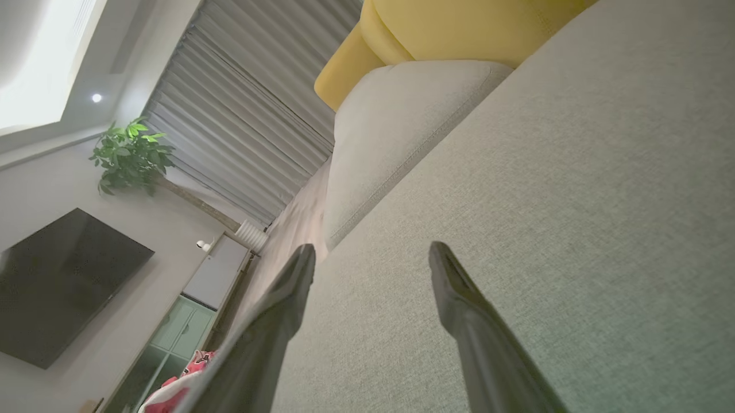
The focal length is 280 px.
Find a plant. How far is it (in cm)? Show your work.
Location: (130, 157)
Edge pixels: (125, 126), (140, 190)
Apparent size = sqrt((140 - 125)^2 + (190 - 126)^2) = 66 px
Physical size ≈ 66.2 cm
Distance from the camera = focal length * physical size / apparent size = 280 * 66.2 / 66 = 280.8 cm
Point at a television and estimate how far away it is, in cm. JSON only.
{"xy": [57, 286], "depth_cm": 188.5}
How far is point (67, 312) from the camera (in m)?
1.834
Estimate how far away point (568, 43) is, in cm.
30.4
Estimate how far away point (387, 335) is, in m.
0.234
